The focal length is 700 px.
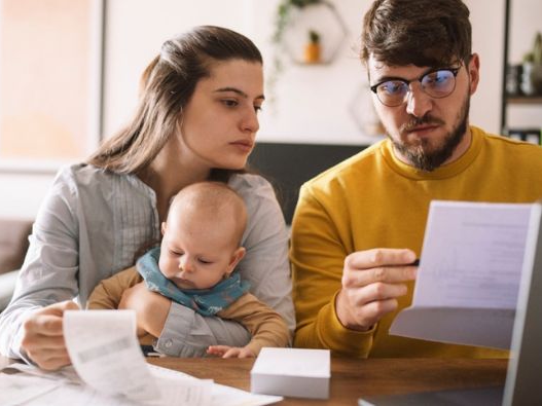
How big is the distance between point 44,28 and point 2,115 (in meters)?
0.57

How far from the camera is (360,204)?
1.53 meters

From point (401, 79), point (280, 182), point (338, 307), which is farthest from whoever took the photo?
point (280, 182)

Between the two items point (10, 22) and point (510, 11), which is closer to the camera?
point (510, 11)

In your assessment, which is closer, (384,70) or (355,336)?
(355,336)

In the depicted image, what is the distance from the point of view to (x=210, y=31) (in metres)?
1.50

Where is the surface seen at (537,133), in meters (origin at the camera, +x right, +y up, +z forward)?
(1.16, 0.30, 3.06)

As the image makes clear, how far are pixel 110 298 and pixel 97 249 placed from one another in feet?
0.38

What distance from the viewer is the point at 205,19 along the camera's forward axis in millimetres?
3703

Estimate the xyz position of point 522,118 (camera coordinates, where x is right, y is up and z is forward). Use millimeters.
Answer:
(1189, 398, 3320)

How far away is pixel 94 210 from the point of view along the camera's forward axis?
1415 millimetres

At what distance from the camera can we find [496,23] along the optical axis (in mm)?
3325

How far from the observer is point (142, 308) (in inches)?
50.9

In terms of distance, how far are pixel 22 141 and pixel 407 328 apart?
3.52 m

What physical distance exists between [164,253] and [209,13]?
2609 millimetres

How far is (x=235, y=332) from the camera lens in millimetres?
1343

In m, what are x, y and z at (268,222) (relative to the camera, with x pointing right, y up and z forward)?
(0.00, -0.04, 1.49)

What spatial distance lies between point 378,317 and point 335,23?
8.61 feet

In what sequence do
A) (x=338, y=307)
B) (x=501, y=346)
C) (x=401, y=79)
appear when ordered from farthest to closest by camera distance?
(x=401, y=79) → (x=338, y=307) → (x=501, y=346)

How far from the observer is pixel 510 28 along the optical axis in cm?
329

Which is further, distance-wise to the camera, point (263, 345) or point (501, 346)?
point (263, 345)

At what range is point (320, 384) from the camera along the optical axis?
92 centimetres

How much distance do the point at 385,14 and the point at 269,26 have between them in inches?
82.5
